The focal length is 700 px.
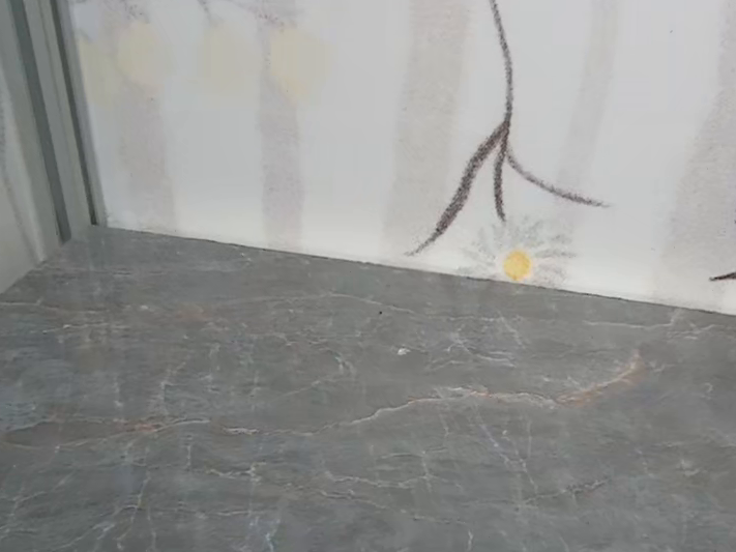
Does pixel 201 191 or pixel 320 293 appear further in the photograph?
pixel 201 191

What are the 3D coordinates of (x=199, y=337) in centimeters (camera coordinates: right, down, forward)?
(-8.9, 3.3, 38.9)

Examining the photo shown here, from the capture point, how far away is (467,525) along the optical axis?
10.84 inches

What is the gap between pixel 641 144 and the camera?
17.75 inches

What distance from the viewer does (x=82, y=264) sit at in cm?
45.4

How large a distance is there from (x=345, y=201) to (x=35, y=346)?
218 mm

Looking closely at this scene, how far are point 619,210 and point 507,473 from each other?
0.776 ft

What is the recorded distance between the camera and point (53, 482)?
29.4 centimetres

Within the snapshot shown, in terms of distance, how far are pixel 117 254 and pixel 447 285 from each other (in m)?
0.212

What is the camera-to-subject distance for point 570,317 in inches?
16.62

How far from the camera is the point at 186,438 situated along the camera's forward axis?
0.317m

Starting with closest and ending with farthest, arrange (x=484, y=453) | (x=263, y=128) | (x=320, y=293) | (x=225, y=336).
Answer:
(x=484, y=453), (x=225, y=336), (x=320, y=293), (x=263, y=128)

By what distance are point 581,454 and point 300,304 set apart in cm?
18.7

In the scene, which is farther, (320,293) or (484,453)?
(320,293)

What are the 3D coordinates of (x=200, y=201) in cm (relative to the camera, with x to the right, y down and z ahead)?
(-11.6, -4.7, 52.1)

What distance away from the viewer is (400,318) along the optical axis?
1.349 feet

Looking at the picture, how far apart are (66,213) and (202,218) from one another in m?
0.089

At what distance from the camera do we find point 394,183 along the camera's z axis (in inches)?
19.37

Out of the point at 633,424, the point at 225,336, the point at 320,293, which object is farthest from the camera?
the point at 320,293

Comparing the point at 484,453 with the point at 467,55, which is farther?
the point at 467,55

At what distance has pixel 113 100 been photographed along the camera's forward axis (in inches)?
19.79

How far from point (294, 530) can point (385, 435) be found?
6.7 centimetres

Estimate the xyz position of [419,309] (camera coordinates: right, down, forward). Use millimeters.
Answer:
(34, 20, 422)
